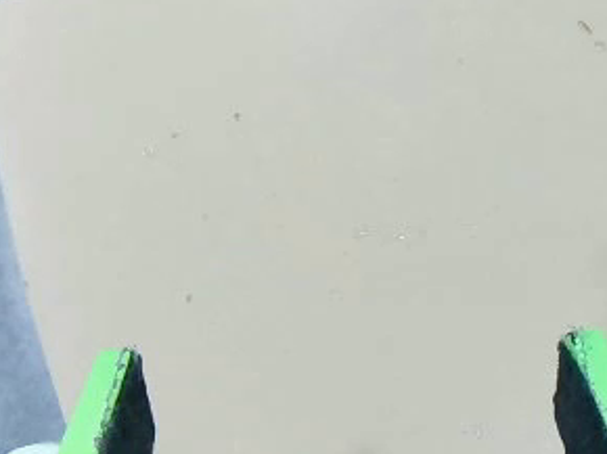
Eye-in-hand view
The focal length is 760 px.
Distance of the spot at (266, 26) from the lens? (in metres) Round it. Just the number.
0.39

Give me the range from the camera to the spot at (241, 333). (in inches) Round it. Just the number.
13

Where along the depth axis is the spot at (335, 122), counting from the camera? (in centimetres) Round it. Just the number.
37

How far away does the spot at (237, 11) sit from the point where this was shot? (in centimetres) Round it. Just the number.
40

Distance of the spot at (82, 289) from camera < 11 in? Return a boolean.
False

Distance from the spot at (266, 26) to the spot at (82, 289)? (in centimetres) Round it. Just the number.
17

